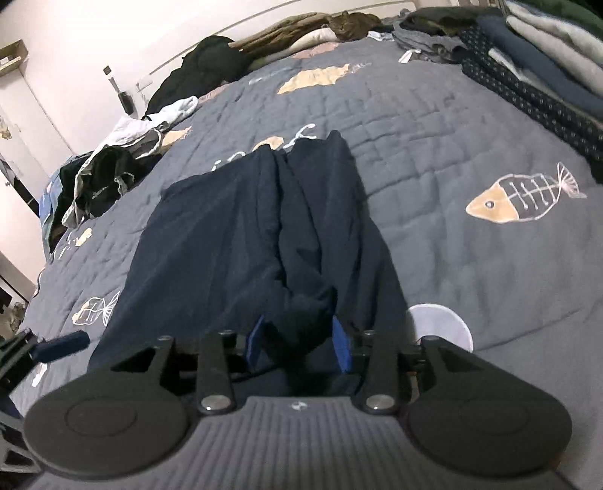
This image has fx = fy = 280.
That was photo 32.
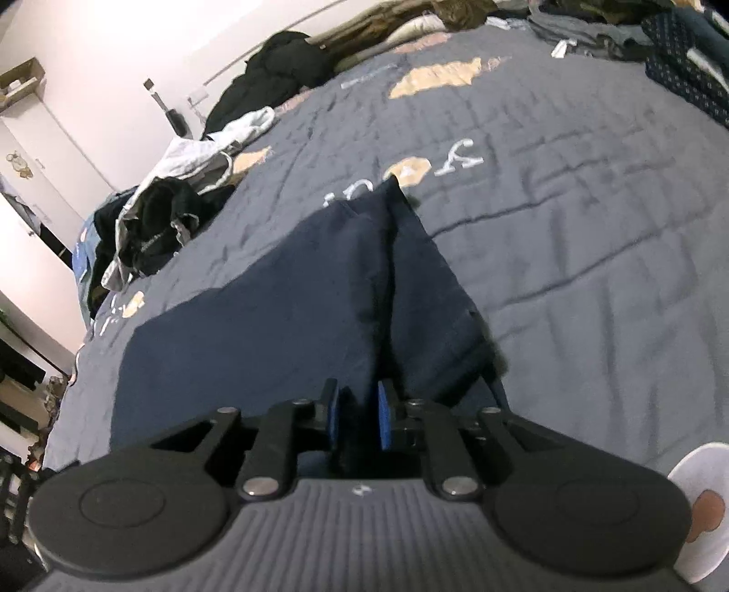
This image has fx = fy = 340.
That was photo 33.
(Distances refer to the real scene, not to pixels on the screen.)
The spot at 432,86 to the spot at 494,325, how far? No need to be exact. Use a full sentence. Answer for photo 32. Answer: The real-world distance between the spot at 432,86 and the spot at 494,325 is approximately 16 inches.
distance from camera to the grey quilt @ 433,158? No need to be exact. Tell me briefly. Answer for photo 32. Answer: The depth of the grey quilt @ 433,158 is 10 inches.
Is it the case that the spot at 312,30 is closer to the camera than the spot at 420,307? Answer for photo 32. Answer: no
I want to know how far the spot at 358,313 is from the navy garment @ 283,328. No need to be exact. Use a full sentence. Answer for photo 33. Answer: Measured point to point, the spot at 358,313 and the navy garment @ 283,328 are 2 inches apart.
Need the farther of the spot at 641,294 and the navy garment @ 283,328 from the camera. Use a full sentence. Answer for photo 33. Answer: For the spot at 641,294 versus the navy garment @ 283,328, the deeper object is the navy garment @ 283,328.
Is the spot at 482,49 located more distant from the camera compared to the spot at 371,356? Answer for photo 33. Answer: yes
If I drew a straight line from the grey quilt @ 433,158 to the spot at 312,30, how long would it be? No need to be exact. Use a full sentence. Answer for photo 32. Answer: The actual distance between the grey quilt @ 433,158 and the spot at 312,30 is close to 51 inches.
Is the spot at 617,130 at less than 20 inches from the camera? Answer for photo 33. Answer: yes
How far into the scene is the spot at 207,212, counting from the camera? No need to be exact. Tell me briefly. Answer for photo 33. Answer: The depth of the spot at 207,212 is 22 inches.
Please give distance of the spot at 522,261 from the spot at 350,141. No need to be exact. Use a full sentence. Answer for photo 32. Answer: From the spot at 522,261 to the spot at 350,141 it is 10 inches.
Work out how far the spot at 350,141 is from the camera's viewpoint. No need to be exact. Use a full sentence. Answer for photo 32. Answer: Relative to the camera, the spot at 350,141 sits at a depth of 14 inches.
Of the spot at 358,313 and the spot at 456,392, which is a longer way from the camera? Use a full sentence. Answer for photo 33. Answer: In terms of distance to the camera, between the spot at 358,313 and the spot at 456,392 the larger belongs to the spot at 358,313.
